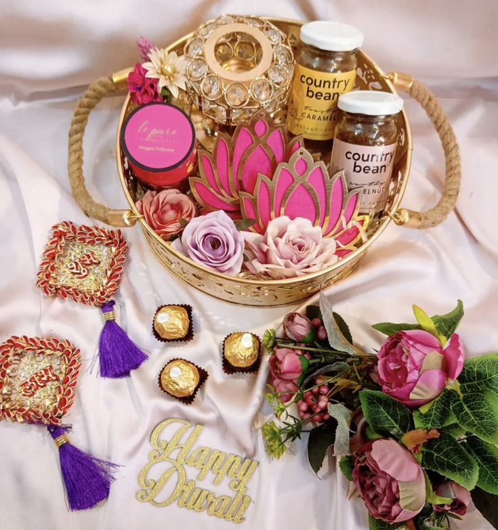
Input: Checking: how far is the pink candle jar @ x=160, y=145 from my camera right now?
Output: 0.678 m.
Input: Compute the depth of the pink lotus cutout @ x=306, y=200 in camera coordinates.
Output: 0.686 m.
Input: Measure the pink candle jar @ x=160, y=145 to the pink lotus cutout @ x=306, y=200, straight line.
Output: 0.146 m.
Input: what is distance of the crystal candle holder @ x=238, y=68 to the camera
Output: 0.743 m.
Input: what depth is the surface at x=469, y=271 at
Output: 0.757 m.
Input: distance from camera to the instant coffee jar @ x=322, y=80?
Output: 0.700 m.
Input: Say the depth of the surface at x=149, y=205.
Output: 0.685 m.
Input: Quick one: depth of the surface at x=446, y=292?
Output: 0.738 m.
